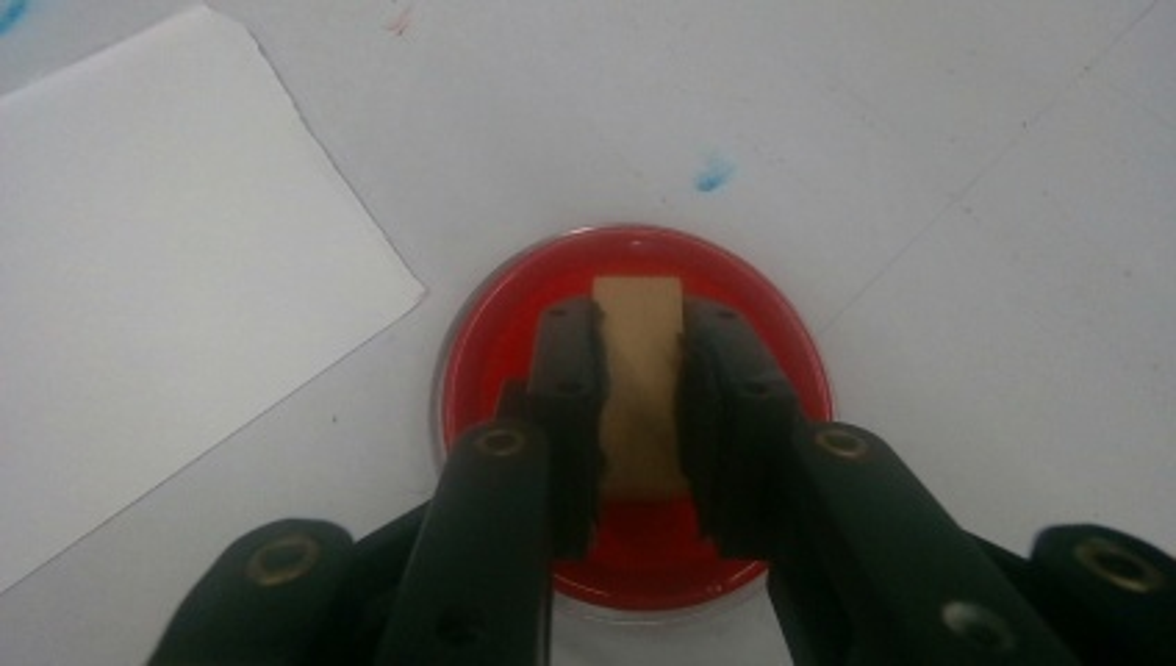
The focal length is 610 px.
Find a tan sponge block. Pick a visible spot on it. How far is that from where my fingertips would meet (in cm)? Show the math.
Where the fingertips would meet: at (634, 368), depth ≈ 11.2 cm
Tan sponge block: at (639, 376), depth ≈ 10.0 cm
Forward = object depth − fingertip depth = 10.0 − 11.2 = -1.2 cm
Right of the fingertips ≈ 0.0 cm
Down from the fingertips ≈ 0.1 cm
Total distance = √(forward² + right² + down²) = √((-1.2)² + 0.0² + 0.1²) = 1.2 cm
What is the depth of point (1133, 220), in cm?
16.0
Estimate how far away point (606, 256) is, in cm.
13.0
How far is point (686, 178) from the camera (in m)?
0.154
